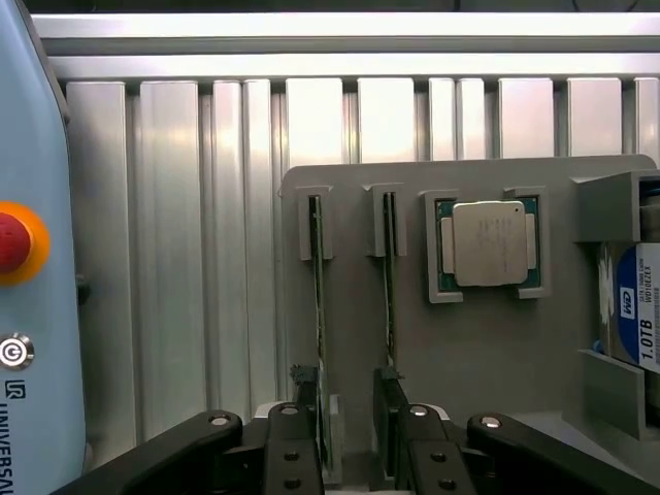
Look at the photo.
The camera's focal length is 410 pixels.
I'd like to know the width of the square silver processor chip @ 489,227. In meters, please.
0.038 meters
